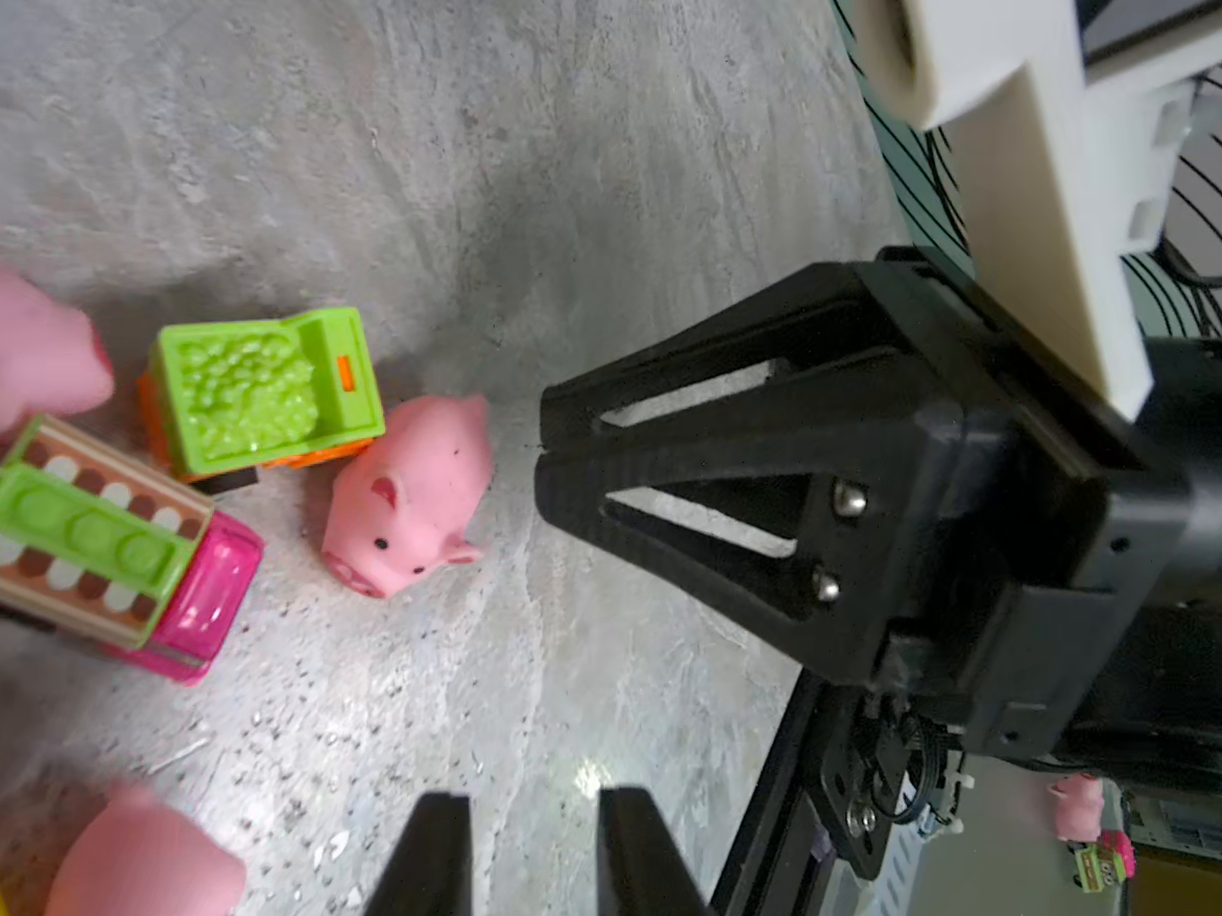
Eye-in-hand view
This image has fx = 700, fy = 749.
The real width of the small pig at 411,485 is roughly 1.3 in.
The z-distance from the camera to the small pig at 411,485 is 6.0 in.
